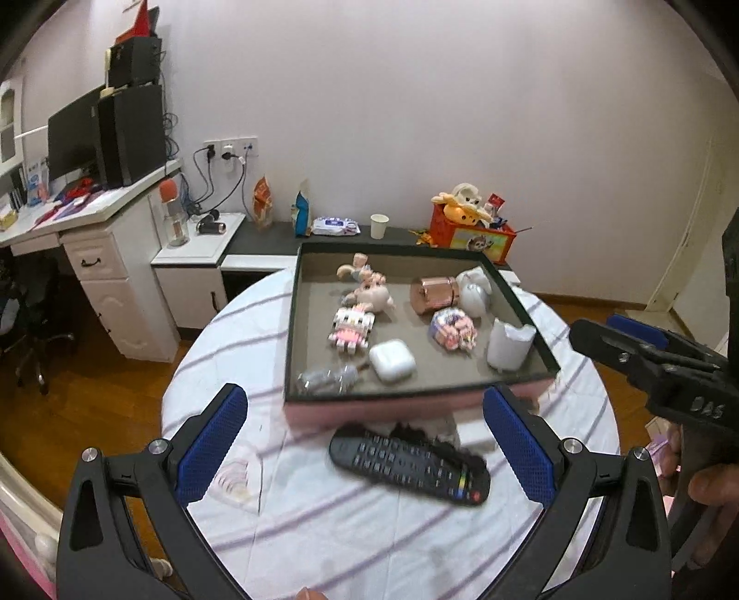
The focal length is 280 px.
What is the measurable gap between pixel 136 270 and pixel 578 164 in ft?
6.74

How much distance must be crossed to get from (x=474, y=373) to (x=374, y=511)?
19.1 cm

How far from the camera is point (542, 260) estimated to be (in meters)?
1.45

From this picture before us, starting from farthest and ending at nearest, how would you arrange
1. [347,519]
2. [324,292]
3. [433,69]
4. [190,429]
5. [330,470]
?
[433,69]
[324,292]
[330,470]
[347,519]
[190,429]

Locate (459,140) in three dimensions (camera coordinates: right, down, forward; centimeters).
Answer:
(41.3, -69.0, 101.8)

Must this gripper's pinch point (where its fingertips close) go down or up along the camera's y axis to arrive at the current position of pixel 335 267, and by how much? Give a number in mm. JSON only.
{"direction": "up", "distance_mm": 86}

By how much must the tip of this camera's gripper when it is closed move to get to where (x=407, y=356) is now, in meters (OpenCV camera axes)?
(0.048, 0.021, 0.163)

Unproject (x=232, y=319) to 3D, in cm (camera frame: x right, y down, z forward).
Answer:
(-16.4, 2.1, 33.2)

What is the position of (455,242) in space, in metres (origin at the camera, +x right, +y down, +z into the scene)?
(0.370, -0.242, 1.080)

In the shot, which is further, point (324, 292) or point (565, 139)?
point (565, 139)

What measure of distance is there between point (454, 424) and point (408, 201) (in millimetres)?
1120

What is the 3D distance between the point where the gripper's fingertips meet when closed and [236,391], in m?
0.06

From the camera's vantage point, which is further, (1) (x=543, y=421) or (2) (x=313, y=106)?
(2) (x=313, y=106)

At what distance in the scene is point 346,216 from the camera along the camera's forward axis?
123.3 cm

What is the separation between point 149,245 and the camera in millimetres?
833

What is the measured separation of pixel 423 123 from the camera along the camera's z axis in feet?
3.19

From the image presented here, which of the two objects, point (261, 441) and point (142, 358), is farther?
point (142, 358)

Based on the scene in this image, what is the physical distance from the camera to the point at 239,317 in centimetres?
33.6

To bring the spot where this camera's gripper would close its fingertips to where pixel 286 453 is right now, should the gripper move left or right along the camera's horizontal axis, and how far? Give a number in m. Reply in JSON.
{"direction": "left", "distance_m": 0.067}

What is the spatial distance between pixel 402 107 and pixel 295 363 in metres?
1.08

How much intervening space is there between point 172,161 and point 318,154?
0.64 metres

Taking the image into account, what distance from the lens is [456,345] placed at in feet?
1.06

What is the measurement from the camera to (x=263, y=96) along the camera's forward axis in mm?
846

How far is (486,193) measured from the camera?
1183mm

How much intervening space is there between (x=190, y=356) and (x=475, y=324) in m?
0.37

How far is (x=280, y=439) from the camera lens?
229mm

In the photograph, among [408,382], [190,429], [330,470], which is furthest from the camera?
[408,382]
